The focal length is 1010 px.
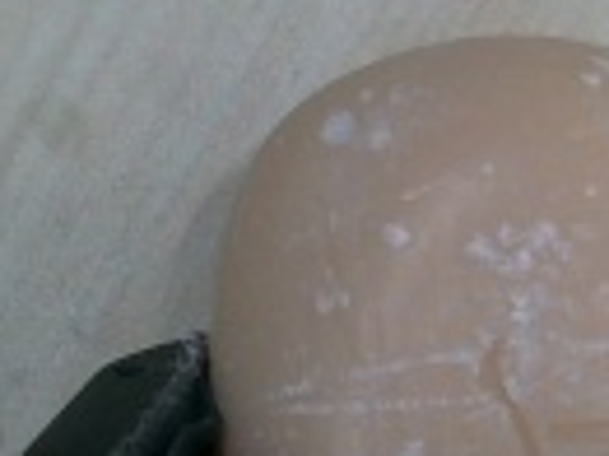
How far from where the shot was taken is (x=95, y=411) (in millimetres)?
78

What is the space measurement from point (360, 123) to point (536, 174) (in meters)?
0.015

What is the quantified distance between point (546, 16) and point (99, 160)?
5.3 centimetres

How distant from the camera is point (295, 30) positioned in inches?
4.71

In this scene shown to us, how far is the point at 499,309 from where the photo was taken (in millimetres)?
70

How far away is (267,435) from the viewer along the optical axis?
0.074m

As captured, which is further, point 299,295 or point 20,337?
point 20,337

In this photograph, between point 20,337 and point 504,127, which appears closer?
point 504,127

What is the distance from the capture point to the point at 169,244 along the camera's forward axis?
11.4 centimetres

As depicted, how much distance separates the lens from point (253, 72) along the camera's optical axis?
0.119 metres

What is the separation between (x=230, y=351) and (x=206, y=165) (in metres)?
0.040

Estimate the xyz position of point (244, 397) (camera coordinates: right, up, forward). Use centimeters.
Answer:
(-0.4, -1.3, 7.7)

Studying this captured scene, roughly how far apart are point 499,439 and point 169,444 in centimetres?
2.5

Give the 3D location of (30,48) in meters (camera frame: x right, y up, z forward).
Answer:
(-0.030, 0.020, 0.122)

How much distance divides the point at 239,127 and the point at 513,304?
0.054 meters

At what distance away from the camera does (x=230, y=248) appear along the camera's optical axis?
0.085 m

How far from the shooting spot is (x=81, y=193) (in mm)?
116

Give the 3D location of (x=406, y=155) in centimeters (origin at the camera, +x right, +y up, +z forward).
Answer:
(0.8, 0.5, 7.7)

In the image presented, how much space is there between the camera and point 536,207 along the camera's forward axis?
2.85 inches
